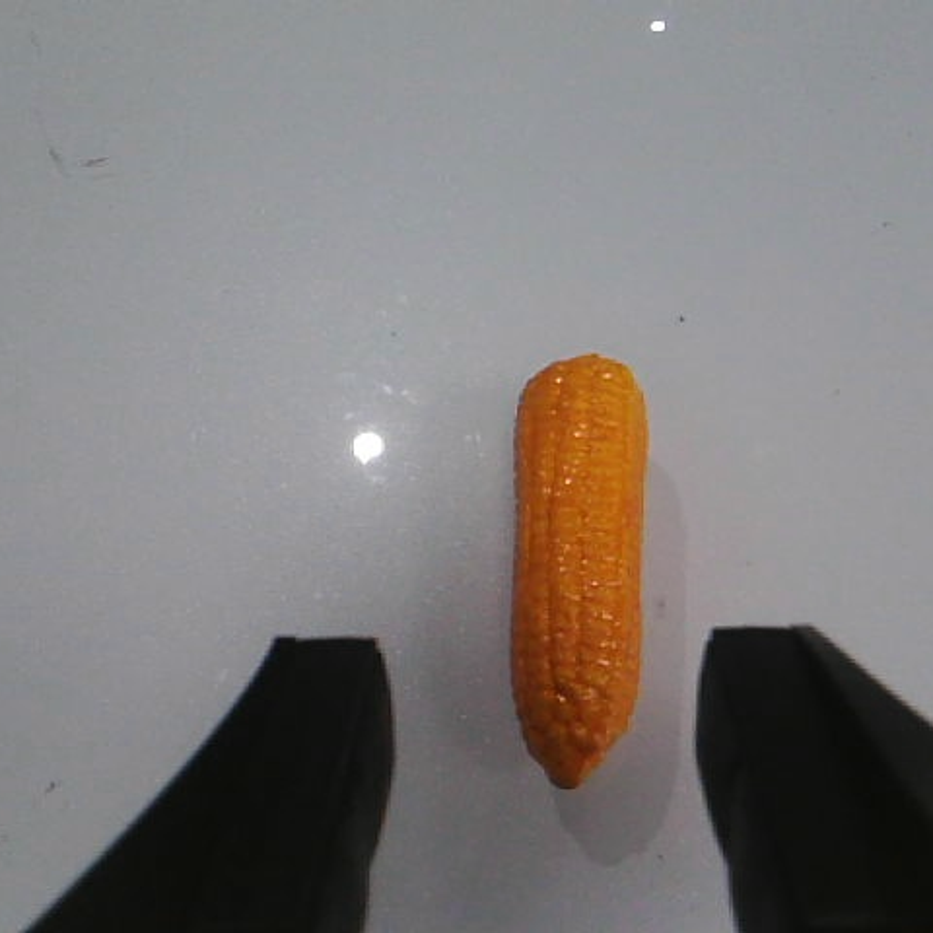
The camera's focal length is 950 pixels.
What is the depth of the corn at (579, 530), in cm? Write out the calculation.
Physical size ≈ 12.7 cm
Edges: (574, 786), (583, 356)
Size in pixels = √((583 − 574)² + (786 − 356)²) = 430 px
Depth = focal length × physical size / size in pixels = 950 × 12.7 / 430 = 28.1 cm
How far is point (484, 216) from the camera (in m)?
0.405
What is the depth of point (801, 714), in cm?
9.8
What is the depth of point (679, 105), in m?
0.429
